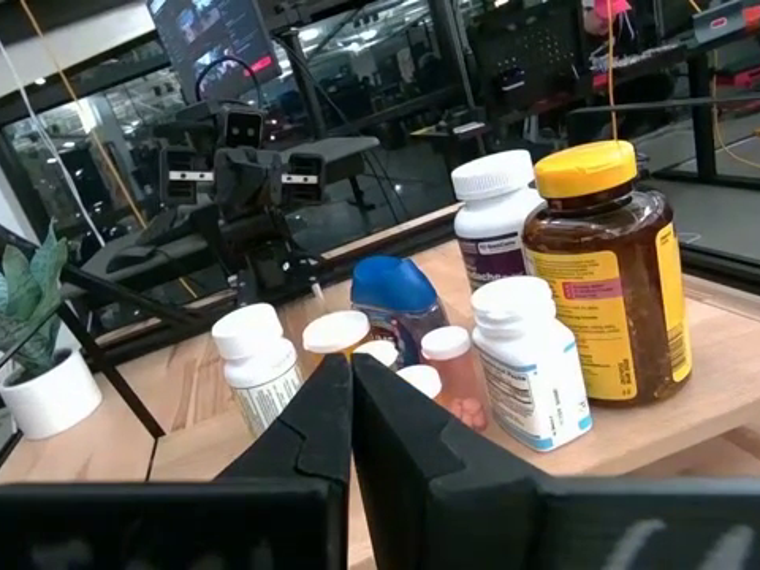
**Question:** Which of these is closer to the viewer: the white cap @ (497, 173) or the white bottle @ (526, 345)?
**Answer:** The white bottle.

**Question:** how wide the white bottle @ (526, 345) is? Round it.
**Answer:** About 5 cm.

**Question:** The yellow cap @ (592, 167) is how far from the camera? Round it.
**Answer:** About 24 cm.

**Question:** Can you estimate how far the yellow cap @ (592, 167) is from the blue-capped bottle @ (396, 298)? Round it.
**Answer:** About 13 cm.

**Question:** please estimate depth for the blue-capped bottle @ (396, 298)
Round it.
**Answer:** About 32 cm.

